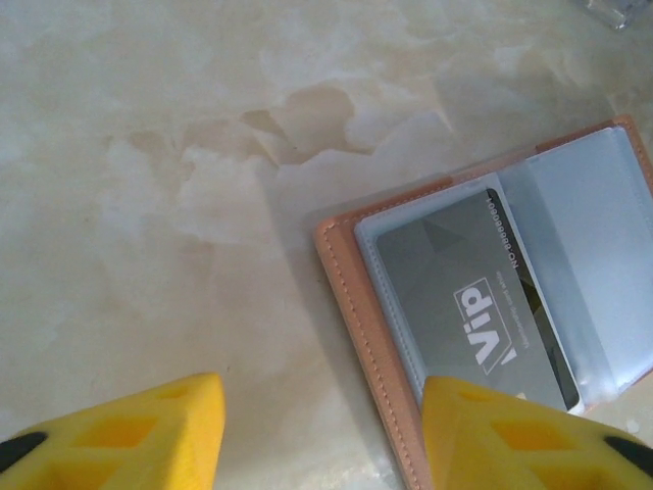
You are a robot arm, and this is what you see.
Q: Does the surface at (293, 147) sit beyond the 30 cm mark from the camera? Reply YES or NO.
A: NO.
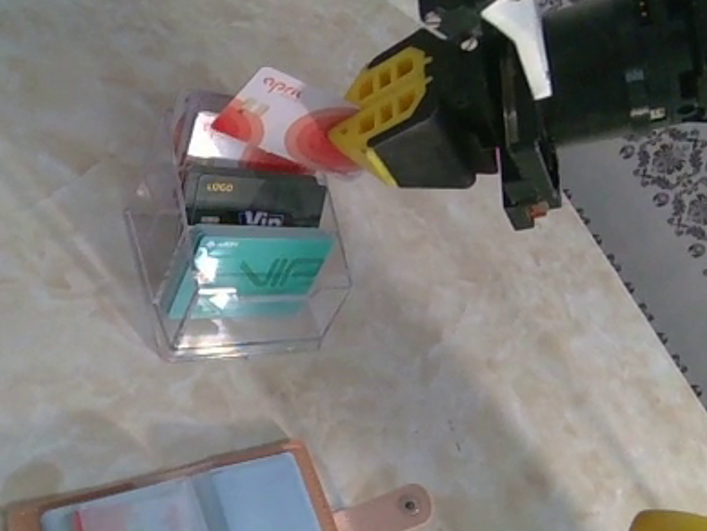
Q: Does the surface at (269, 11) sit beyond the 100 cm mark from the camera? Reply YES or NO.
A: NO.
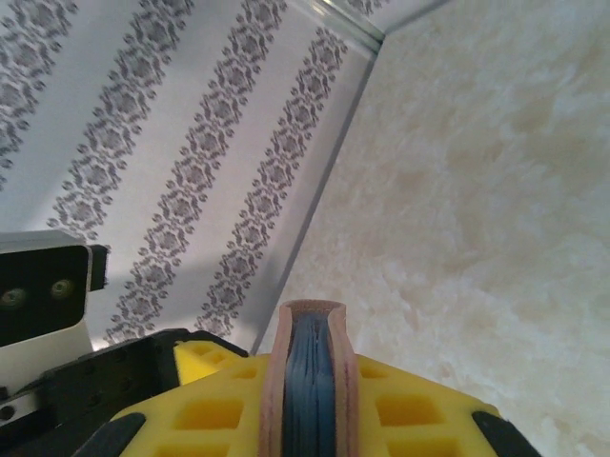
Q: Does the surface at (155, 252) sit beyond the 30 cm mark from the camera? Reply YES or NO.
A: YES.
